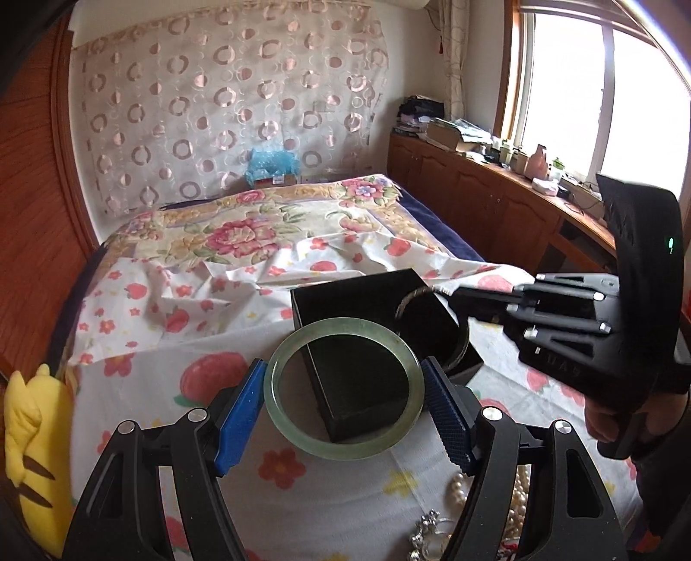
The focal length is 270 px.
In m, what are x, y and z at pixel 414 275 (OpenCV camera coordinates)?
(0.071, -0.019, 0.264)

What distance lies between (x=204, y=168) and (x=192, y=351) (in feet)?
5.948

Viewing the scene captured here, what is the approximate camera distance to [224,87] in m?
1.225

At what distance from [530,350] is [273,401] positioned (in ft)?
0.419

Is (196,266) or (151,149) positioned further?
(151,149)

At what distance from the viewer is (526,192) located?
1046 millimetres

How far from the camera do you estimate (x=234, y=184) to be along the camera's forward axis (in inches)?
68.02

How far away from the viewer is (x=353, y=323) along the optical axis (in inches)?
5.40

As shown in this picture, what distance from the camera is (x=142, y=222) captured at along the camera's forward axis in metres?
0.926

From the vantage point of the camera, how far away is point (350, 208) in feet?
3.750

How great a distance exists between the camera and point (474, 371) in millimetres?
185

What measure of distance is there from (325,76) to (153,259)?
1652mm

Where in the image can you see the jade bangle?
(343,383)

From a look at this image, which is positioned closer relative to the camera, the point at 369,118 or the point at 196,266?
the point at 196,266

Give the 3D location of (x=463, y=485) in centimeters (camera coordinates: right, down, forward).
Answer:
(9.6, 15.6, 15.8)

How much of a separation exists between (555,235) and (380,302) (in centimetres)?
122.0

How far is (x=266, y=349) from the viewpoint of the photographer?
9.97 inches

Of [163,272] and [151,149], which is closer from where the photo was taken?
[163,272]
